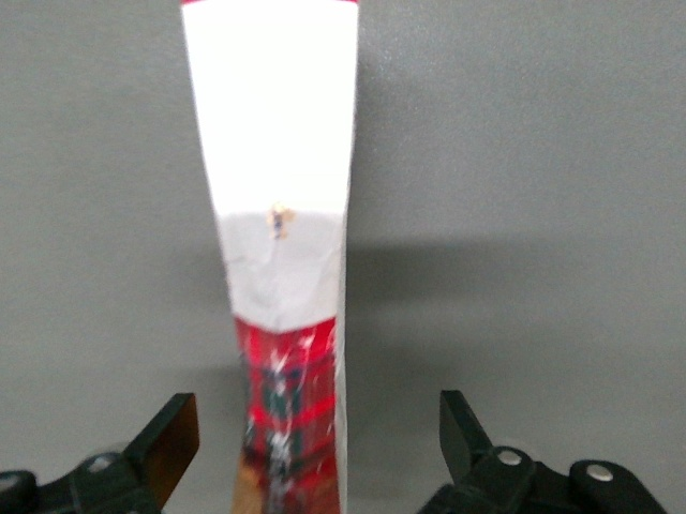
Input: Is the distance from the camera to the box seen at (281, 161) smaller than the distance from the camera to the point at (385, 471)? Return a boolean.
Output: True
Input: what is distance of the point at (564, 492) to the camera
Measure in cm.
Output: About 9.7cm from the camera.
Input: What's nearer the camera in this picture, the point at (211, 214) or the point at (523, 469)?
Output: The point at (523, 469), I think.
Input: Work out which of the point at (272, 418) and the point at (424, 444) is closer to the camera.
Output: Going with the point at (272, 418).
